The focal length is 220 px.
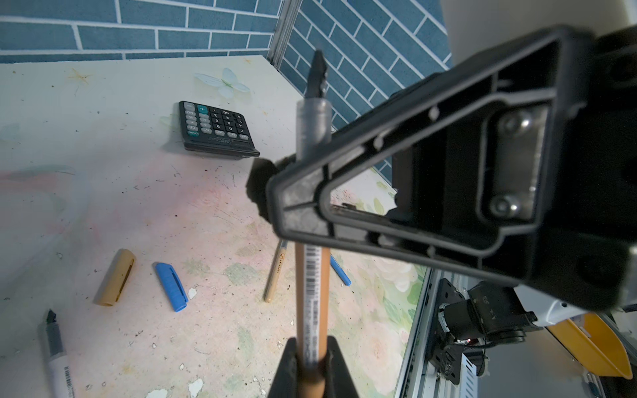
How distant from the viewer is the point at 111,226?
276mm

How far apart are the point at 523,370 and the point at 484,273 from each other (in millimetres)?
695

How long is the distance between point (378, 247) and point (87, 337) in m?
0.302

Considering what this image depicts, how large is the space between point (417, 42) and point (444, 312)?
0.564 meters

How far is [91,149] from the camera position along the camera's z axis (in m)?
0.310

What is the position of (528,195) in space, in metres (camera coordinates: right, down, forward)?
(0.062, -0.006, 0.063)

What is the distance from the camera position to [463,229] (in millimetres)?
75

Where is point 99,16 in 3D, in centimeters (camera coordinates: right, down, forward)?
(-33.4, -30.1, 35.7)

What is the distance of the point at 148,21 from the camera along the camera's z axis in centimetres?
40.9

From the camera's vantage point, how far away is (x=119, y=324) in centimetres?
23.5

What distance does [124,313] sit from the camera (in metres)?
0.241

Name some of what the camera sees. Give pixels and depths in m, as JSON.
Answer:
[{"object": "blue cap", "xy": [171, 286], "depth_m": 0.264}, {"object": "brown pen", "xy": [312, 293], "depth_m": 0.076}]

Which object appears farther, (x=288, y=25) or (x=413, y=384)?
(x=288, y=25)

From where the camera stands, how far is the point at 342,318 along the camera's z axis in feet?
1.186

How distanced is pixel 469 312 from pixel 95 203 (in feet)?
1.971

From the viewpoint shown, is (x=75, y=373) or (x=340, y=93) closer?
(x=75, y=373)

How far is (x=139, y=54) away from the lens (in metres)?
0.437
